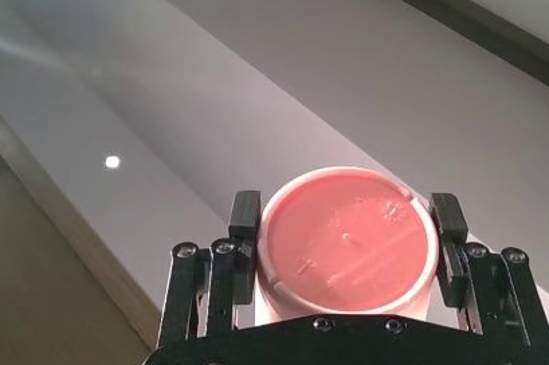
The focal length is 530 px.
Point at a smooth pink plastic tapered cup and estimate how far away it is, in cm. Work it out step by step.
Position in the image: (349, 236)
Edge pixels: (258, 247), (437, 241)
Apparent size = sqrt((437 - 258)^2 + (247 - 241)^2) = 179 px
Actual size ≈ 5.2 cm
Depth = focal length * actual size / apparent size = 530 * 5.2 / 179 = 15.4 cm
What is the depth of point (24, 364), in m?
1.11
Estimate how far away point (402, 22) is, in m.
0.99
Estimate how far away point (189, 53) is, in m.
0.98
